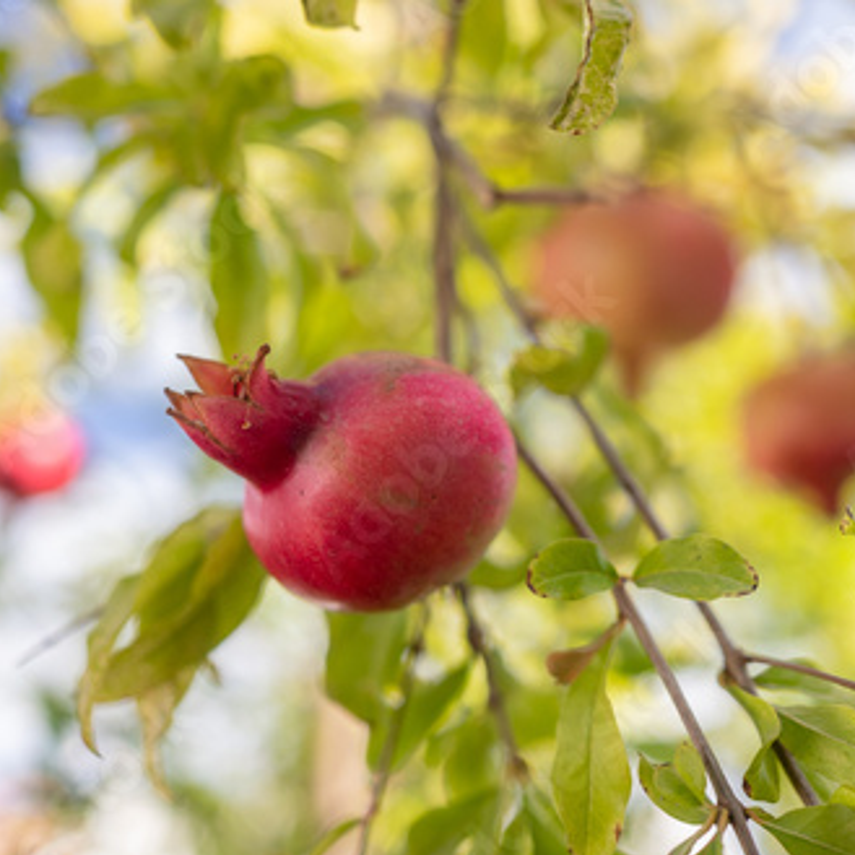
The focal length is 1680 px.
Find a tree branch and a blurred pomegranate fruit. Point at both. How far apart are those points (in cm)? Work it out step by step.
Tree branch: at (492, 684), depth ≈ 52.1 cm
Blurred pomegranate fruit: at (638, 274), depth ≈ 80.0 cm
Gap in the image plane ≈ 16.8 cm
Depth gap = 80.0 - 52.1 = 27.9 cm
Distance = sqrt(gap in the image plane^2 + depth gap^2) = sqrt(16.8^2 + 27.9^2) = 32.6 cm
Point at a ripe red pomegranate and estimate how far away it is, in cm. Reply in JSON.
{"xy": [357, 471], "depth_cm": 43.6}
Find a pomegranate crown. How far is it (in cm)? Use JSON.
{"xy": [245, 417], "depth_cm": 44.1}
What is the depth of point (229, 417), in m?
0.441
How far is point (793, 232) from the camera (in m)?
0.917
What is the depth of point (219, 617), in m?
0.494
